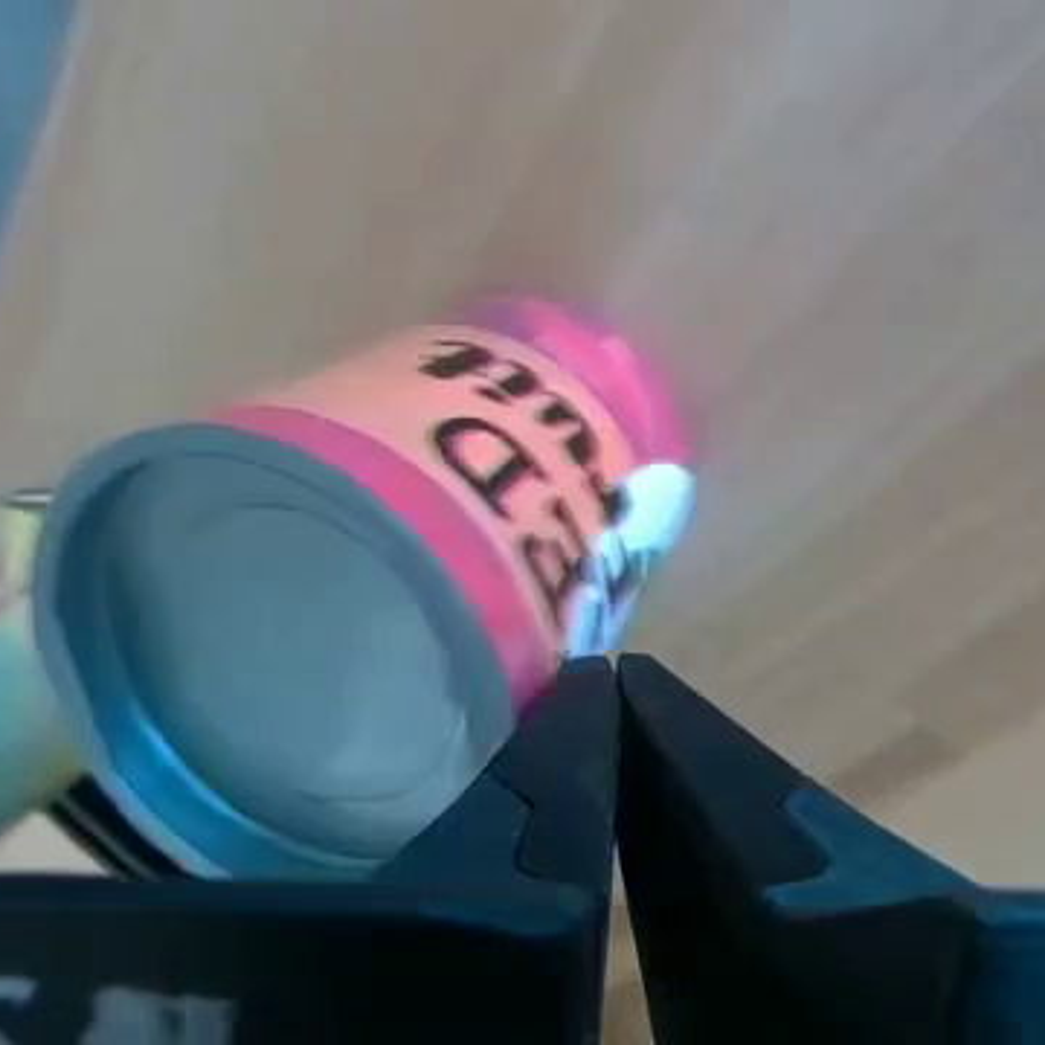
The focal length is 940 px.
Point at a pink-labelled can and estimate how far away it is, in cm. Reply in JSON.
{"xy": [341, 555], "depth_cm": 11.5}
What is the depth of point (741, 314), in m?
0.153
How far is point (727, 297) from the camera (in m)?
0.153
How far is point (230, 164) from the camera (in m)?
0.177
